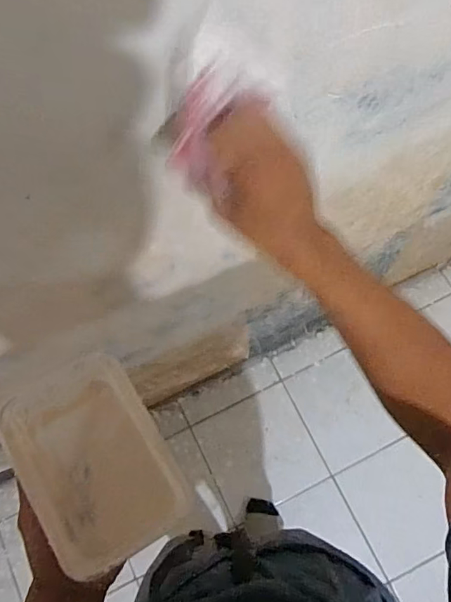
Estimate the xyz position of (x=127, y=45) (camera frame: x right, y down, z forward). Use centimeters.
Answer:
(-6.7, -17.5, 35.0)

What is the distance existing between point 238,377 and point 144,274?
81.7cm

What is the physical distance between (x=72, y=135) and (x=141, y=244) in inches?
7.32

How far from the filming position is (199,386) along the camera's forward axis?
139.7cm

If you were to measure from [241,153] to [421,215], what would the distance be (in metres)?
0.683

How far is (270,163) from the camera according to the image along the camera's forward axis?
39.3 cm

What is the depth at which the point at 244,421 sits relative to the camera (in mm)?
1370

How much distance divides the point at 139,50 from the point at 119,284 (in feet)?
1.050

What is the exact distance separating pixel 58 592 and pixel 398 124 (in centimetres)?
61.3

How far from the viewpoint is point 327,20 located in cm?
41.3

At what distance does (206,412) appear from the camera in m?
1.379

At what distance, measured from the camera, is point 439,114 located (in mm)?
639

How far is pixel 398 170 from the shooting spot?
0.739 metres

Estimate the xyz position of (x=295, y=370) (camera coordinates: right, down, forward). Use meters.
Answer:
(0.200, 0.197, 1.394)

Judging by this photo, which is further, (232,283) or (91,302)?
(232,283)

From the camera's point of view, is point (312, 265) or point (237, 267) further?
point (237, 267)

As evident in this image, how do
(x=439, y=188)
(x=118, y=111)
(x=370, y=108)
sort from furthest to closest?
(x=439, y=188) > (x=370, y=108) > (x=118, y=111)

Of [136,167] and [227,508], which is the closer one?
[136,167]

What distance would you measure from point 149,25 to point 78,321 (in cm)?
41.1

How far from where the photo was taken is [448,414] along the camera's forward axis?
14.92 inches

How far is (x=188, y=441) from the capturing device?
1.356 m

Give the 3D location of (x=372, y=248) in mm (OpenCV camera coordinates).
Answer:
(301, -106, 1011)

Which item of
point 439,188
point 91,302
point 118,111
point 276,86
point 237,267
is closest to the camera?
point 118,111
